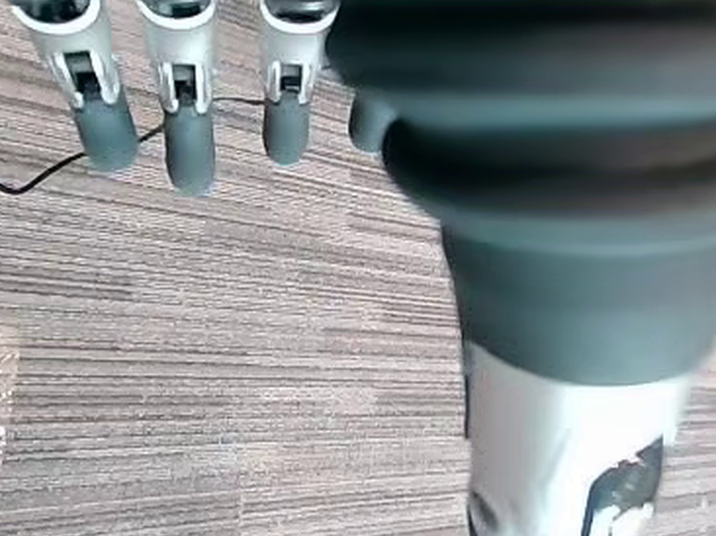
Question: distance from camera to the surface at (x=425, y=443)? Reply in plain English.
Answer: About 79.2 cm from the camera.

Question: Tell me the distance from the camera to the surface at (x=312, y=259). Reply in plain English.
Answer: The depth is 70.3 cm.

Question: How far does the camera sit from the surface at (x=558, y=398)? Reply in plain English.
Answer: Somewhere near 7.9 cm.

